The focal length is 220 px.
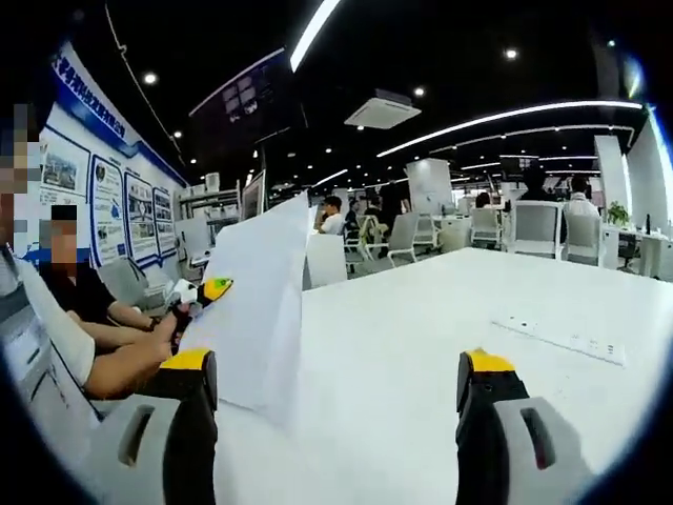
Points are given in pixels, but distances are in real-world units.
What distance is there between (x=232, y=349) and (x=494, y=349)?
360 millimetres

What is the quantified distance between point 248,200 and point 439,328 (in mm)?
819

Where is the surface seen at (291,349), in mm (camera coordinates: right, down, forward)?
(-46, 97, 210)

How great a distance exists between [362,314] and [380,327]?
0.240 feet

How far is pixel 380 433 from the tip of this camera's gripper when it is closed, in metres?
0.127

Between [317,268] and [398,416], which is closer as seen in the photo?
[398,416]

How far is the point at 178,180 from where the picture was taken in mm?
3950

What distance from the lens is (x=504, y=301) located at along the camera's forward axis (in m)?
0.375

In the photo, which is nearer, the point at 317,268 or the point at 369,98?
the point at 317,268

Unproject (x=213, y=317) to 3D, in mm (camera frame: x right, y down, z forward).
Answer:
(-180, 90, 280)

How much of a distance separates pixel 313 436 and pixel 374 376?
4.60 inches

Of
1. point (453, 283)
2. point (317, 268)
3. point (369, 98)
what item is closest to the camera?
point (453, 283)

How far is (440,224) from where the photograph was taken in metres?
3.414

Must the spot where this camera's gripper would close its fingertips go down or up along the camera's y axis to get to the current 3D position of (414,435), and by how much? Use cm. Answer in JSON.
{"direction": "down", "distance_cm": 11.7}

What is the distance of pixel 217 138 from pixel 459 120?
4344 millimetres

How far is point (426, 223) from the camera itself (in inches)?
132.31

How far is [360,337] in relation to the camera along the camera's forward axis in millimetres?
359

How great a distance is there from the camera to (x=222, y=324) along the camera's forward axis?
26.4cm

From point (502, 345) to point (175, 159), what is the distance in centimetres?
541.3

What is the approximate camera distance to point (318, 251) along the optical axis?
2.166m

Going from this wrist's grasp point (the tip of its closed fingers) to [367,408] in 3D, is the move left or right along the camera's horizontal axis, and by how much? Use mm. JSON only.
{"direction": "right", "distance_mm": 22}

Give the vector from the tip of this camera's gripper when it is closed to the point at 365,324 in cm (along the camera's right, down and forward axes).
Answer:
(4.2, 7.5, 27.3)

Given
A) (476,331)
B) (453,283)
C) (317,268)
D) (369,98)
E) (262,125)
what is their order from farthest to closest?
(369,98)
(317,268)
(262,125)
(453,283)
(476,331)

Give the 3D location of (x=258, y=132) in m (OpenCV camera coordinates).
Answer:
(-0.290, -0.455, 0.688)

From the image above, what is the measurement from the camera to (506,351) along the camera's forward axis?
0.228 m

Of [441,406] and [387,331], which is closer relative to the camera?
[441,406]

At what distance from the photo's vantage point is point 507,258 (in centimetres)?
67.4
